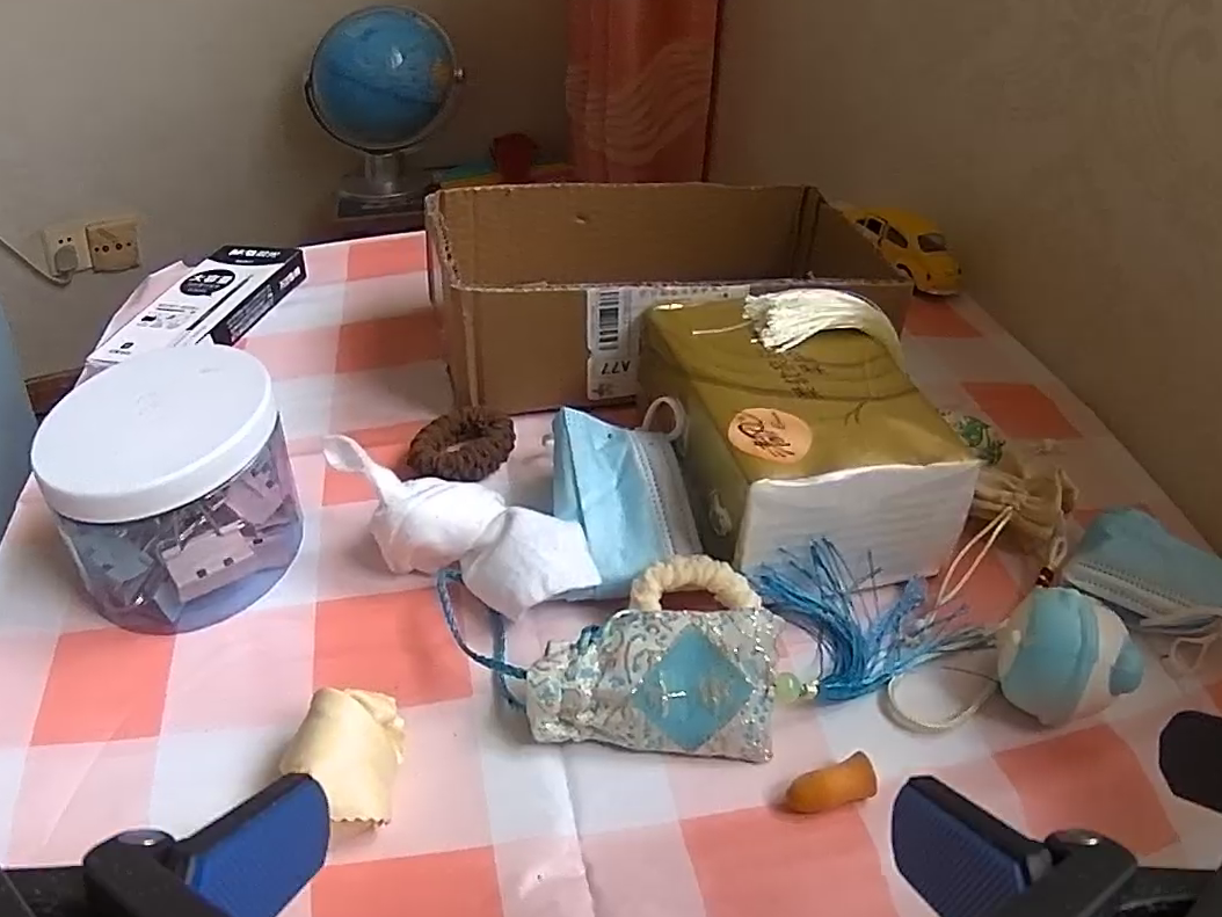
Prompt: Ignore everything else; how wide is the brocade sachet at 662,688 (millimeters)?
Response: approx. 43 millimeters

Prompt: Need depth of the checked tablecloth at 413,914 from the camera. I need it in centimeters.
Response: approx. 22.5 centimeters

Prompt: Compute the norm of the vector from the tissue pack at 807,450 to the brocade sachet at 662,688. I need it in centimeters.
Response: approx. 9.8 centimeters

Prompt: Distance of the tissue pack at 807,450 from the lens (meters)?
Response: approx. 0.289 meters

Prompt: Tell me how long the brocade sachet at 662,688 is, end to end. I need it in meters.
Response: approx. 0.074 meters

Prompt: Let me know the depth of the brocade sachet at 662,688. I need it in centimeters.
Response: approx. 25.7 centimeters

